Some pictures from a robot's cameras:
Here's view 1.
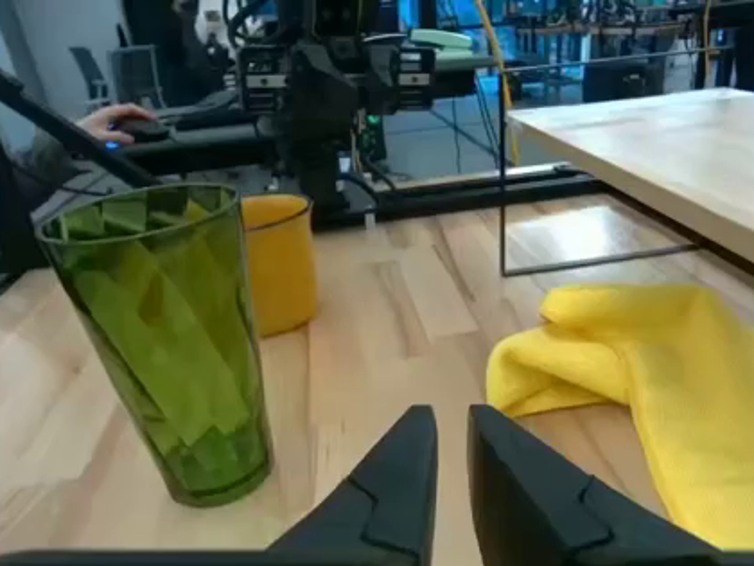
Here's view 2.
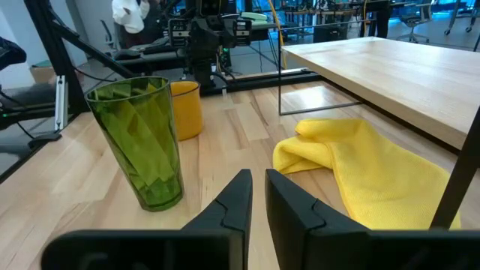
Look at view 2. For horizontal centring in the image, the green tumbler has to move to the right.
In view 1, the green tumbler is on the left.
